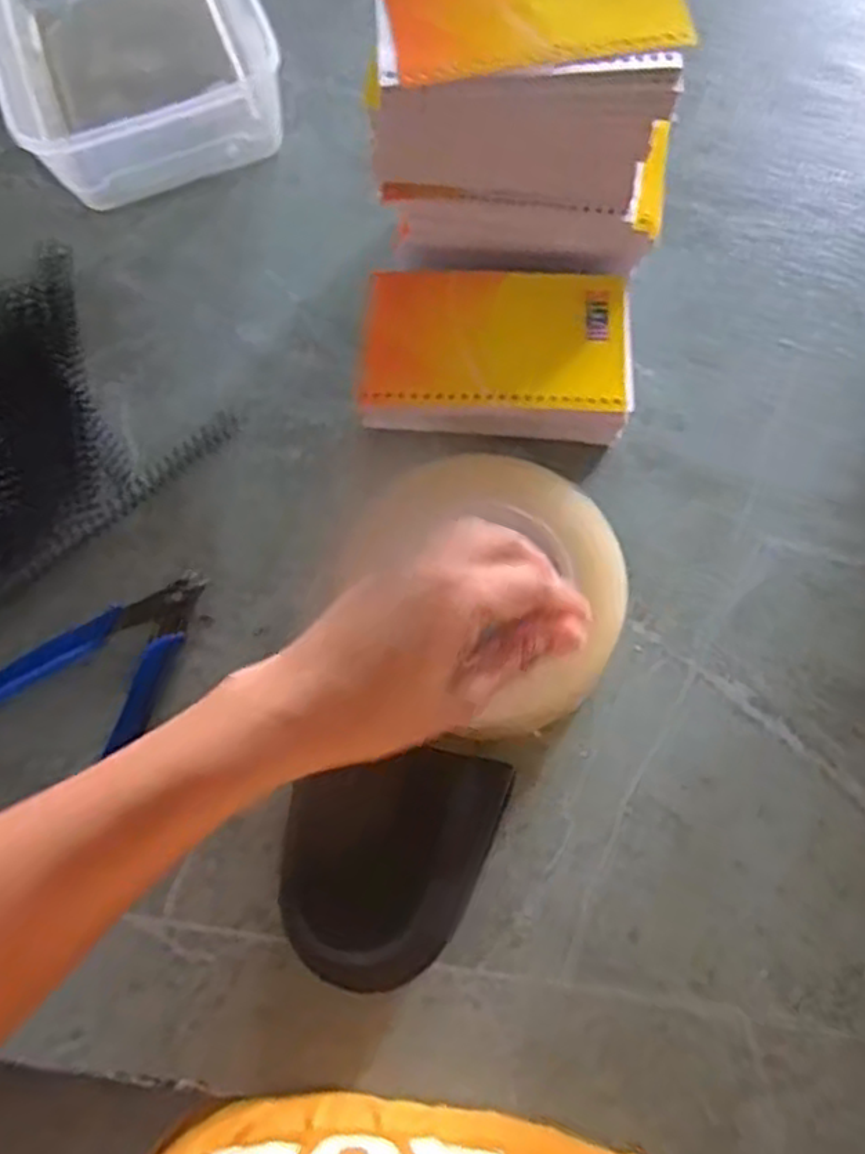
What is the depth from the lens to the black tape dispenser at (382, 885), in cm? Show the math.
Opposite edges: (396, 756), (396, 990)
Real size across the view ≈ 10.4 cm
Size in the image = 990 - 756 = 234 px
Focal length ≈ 890 px
Distance from the camera = focal length · real size / size in the image = 890 · 10.4 / 234 = 39.6 cm
